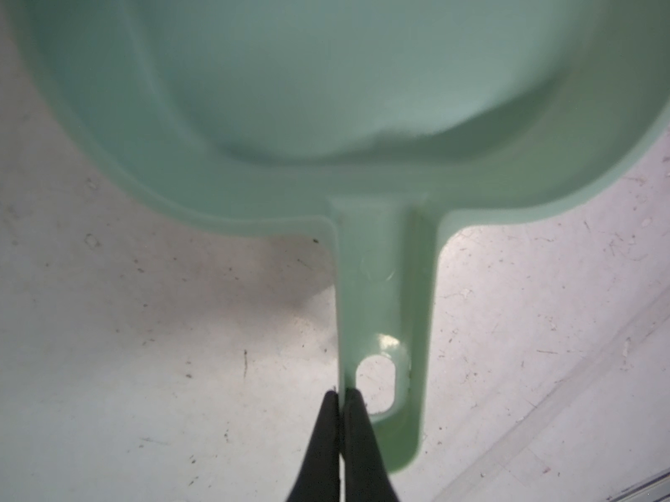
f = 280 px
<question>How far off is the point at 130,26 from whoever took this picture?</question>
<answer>approx. 7.6cm</answer>
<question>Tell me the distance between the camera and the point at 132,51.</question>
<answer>approx. 7.7cm</answer>
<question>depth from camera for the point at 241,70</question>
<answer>approx. 8.2cm</answer>
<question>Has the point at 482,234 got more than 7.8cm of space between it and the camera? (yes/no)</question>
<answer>yes</answer>
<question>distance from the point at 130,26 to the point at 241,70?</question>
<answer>approx. 2.9cm</answer>
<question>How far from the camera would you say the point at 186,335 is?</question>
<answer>approx. 11.2cm</answer>
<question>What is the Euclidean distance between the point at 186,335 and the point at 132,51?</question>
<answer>approx. 8.8cm</answer>
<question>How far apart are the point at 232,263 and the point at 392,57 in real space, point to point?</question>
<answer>approx. 8.2cm</answer>
